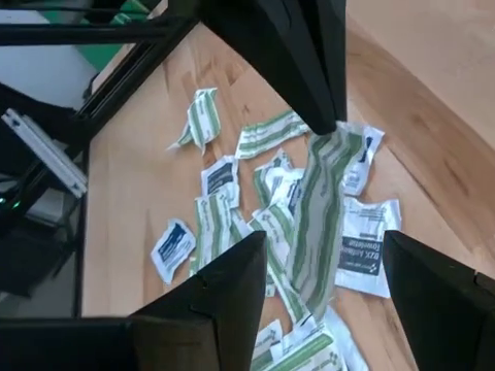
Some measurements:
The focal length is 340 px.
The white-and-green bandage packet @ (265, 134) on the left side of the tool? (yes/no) Yes
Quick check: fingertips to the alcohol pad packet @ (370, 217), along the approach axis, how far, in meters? 0.089 m along the approach axis.
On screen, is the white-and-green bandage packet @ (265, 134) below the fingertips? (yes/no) No.
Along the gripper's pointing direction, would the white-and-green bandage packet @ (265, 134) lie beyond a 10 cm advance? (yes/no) Yes
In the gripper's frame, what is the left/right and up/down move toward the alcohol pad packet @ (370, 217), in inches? Move 1.3 in to the right and 1.4 in down.
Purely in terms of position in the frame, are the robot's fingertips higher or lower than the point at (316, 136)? The robot's fingertips are lower in the frame.
